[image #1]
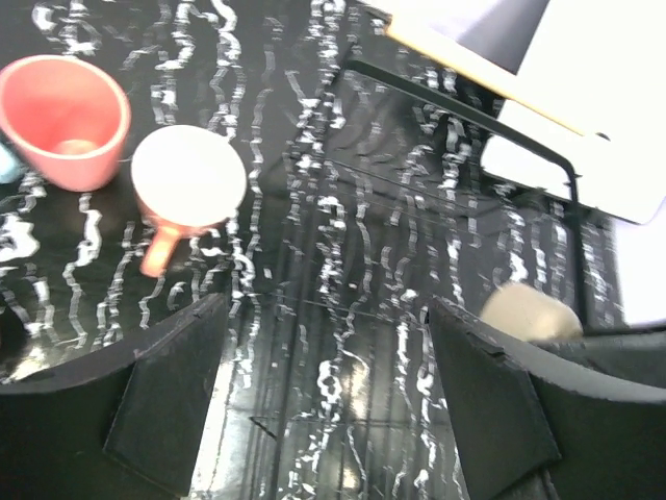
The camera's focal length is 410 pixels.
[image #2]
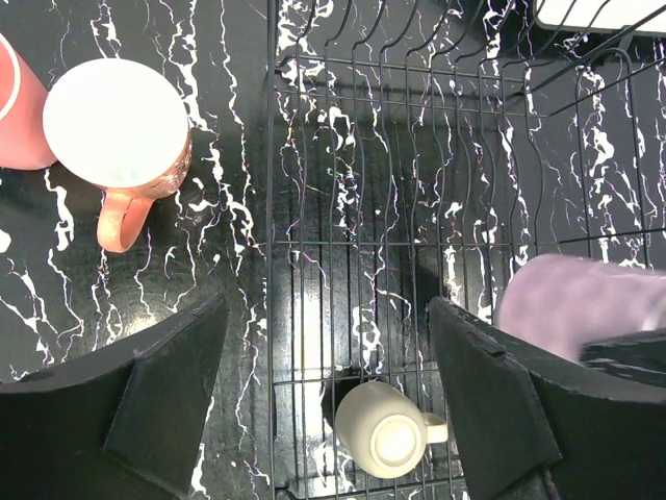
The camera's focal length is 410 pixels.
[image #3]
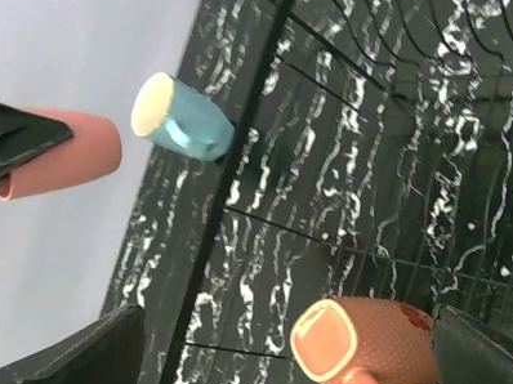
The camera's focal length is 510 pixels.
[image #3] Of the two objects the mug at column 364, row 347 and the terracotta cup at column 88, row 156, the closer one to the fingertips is the mug.
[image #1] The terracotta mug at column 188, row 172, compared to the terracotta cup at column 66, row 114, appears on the right side in the image.
